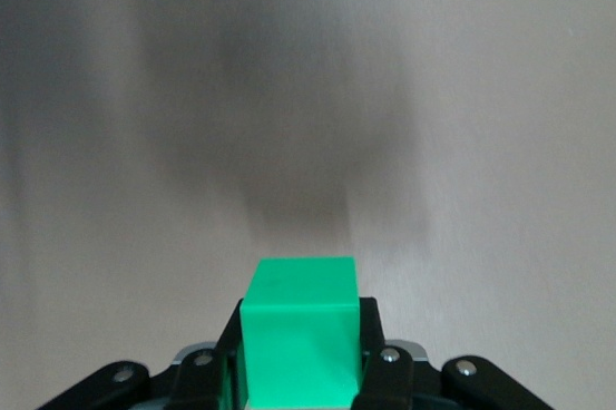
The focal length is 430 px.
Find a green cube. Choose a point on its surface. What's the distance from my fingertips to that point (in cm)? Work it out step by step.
Where the fingertips would meet: at (307, 320), depth: about 16.4 cm
Green cube: at (302, 303), depth: about 11.9 cm
Forward = object depth - fingertip depth = 11.9 - 16.4 = -4.5 cm
Right of the fingertips: about 0.2 cm
Down from the fingertips: about -2.1 cm
Total distance = sqrt(forward^2 + right^2 + down^2) = sqrt((-4.5)^2 + 0.2^2 + (-2.1)^2) = 5.0 cm
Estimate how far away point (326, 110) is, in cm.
21.4
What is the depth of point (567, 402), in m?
0.215
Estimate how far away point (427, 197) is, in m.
0.213
